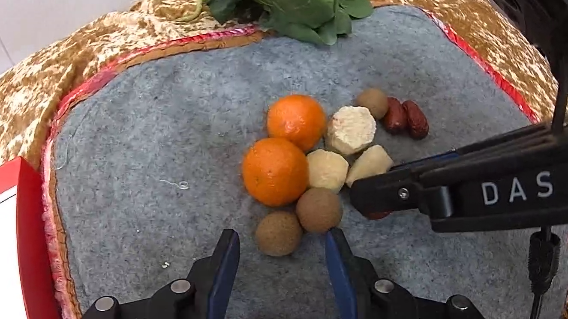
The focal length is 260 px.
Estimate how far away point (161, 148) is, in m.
0.144
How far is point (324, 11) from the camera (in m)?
0.149
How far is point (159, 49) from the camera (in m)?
0.171
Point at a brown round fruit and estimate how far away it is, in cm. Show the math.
Position in the image: (320, 209)
Edge pixels: (296, 210), (342, 210)
Apparent size = 342 - 296 = 46 px
Real size ≈ 2.3 cm
Distance = focal length × real size / apparent size = 260 × 2.3 / 46 = 13.0 cm
